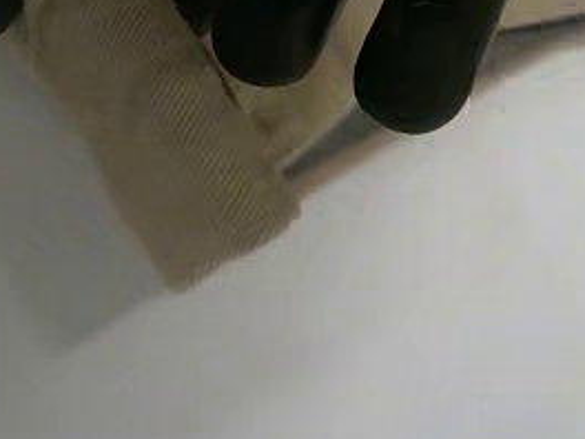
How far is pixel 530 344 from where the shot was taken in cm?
23.0

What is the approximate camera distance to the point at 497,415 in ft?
0.714

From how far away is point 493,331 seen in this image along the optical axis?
224mm

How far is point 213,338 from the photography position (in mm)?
184

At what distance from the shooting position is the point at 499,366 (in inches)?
8.73

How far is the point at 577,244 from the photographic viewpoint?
250mm

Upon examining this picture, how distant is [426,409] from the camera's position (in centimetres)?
20.6
